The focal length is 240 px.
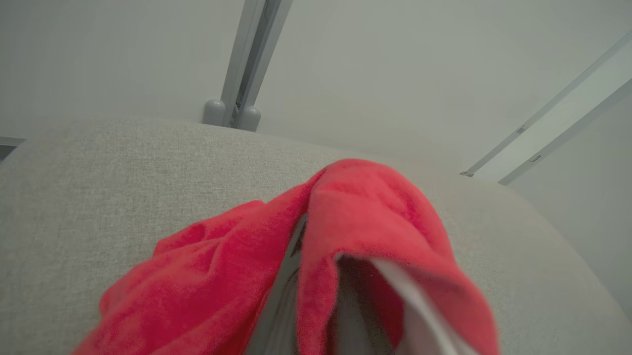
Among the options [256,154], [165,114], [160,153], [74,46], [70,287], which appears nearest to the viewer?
[70,287]

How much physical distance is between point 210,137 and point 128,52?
320 millimetres

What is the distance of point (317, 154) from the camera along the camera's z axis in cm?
26.2

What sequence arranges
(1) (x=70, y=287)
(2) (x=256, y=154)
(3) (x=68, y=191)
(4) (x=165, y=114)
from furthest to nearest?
(4) (x=165, y=114) > (2) (x=256, y=154) > (3) (x=68, y=191) > (1) (x=70, y=287)

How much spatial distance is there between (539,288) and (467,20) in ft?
1.733

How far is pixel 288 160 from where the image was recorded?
234 millimetres

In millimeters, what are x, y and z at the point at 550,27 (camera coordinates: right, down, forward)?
(549, -401, 536)

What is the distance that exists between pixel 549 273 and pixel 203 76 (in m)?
0.594

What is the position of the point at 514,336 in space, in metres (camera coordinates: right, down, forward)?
(0.161, 0.113, 0.192)

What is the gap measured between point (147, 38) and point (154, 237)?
40.1cm

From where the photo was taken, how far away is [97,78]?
1.292 ft

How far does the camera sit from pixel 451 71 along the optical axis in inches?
22.91

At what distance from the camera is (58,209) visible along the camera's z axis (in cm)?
14.2

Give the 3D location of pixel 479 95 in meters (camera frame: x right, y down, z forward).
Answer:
(0.447, -0.282, 0.656)

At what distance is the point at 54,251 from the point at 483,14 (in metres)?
0.731

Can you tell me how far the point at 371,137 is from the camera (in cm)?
64.9

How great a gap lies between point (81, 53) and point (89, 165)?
0.348 m

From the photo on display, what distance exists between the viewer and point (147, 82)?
0.423m

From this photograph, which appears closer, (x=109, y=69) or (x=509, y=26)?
(x=109, y=69)

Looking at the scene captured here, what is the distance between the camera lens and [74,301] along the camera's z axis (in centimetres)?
11.2

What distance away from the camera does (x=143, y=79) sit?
0.418m

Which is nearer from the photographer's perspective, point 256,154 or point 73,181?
point 73,181
